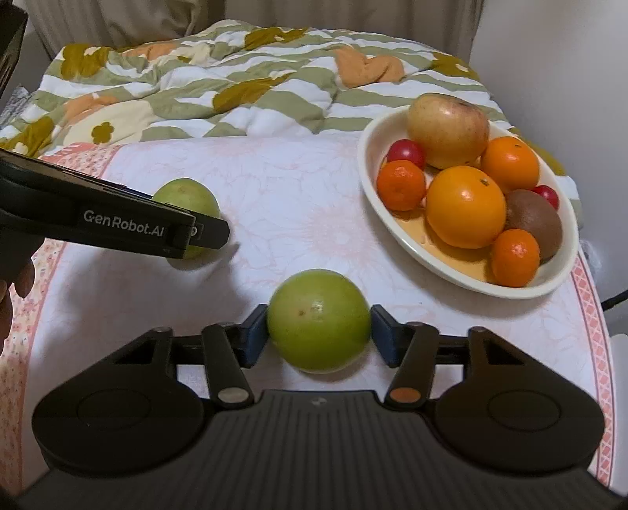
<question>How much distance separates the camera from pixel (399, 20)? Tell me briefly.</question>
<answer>In this image, the depth of pixel (399, 20) is roughly 1.007 metres.</answer>
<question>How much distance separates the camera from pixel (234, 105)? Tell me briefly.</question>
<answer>In this image, the depth of pixel (234, 105) is roughly 0.614 metres.</answer>
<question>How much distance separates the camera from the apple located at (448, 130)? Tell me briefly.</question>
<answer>In this image, the depth of the apple located at (448, 130) is roughly 0.195 metres.</answer>
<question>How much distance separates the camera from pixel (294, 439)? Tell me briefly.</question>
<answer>In this image, the depth of pixel (294, 439) is roughly 0.045 metres.</answer>
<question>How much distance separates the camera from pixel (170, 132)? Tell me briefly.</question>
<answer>In this image, the depth of pixel (170, 132) is roughly 0.551 metres.</answer>
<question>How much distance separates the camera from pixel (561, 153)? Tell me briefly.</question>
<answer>In this image, the depth of pixel (561, 153) is roughly 0.580 metres.</answer>
